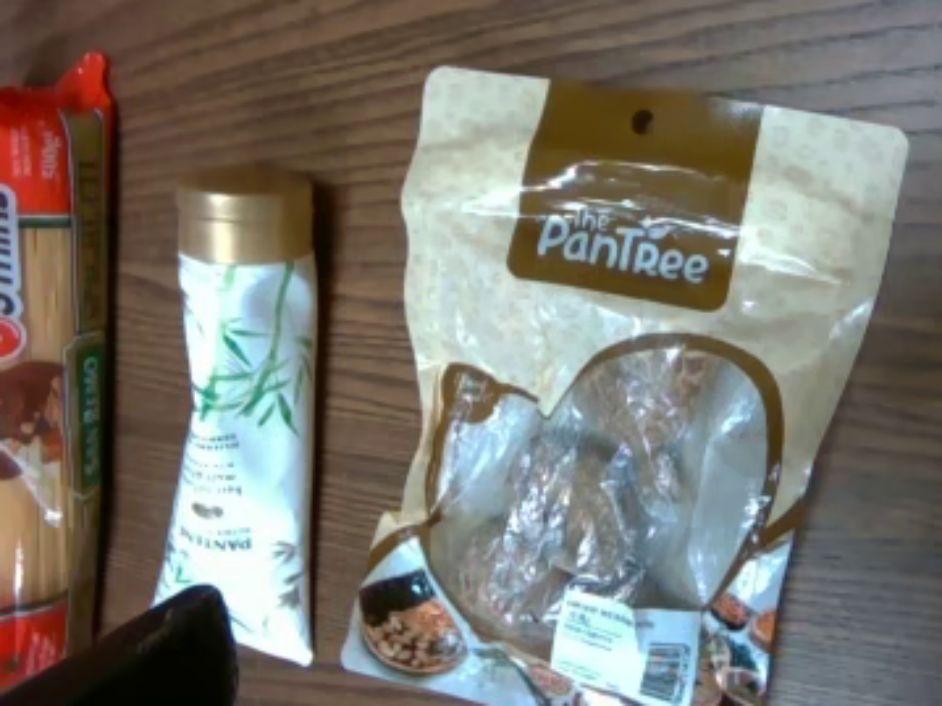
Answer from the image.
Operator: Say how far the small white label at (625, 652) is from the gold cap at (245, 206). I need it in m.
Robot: 0.202 meters
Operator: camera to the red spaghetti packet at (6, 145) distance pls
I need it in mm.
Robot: 332 millimeters
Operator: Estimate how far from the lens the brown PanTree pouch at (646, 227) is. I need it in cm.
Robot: 26.4 centimeters
